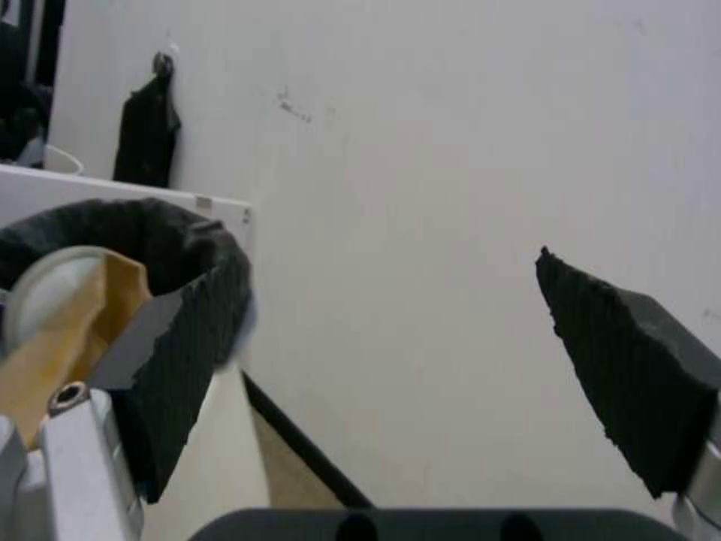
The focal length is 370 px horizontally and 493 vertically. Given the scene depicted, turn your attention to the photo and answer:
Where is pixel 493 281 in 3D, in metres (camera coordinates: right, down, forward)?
(0.275, 0.015, 0.762)

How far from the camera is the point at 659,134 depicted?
0.623m

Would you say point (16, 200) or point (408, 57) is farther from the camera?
point (408, 57)

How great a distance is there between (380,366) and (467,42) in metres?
0.580

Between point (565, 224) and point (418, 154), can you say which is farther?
point (418, 154)

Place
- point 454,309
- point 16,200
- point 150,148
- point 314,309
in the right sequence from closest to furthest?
point 16,200, point 454,309, point 314,309, point 150,148

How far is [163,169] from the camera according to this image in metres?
1.194

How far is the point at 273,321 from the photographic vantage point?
1.058 metres

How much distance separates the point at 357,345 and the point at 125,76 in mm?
1203

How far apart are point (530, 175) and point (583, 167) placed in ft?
0.295

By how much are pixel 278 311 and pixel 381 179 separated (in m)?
0.416

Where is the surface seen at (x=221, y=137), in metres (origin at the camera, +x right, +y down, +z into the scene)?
(-0.434, -0.312, 1.134)

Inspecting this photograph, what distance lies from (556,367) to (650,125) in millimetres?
360

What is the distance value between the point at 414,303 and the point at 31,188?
0.733m

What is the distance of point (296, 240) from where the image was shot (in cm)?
100.7

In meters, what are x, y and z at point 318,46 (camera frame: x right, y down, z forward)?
(-0.110, -0.442, 0.954)

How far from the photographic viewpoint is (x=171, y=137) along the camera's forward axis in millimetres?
1182

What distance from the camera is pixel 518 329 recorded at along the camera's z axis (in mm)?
740

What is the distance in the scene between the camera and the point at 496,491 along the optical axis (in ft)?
2.537

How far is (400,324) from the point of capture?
2.839 feet

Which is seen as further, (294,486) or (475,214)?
(294,486)

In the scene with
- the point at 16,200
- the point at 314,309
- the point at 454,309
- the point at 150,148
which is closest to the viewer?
the point at 16,200

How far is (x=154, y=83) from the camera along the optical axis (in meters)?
1.226
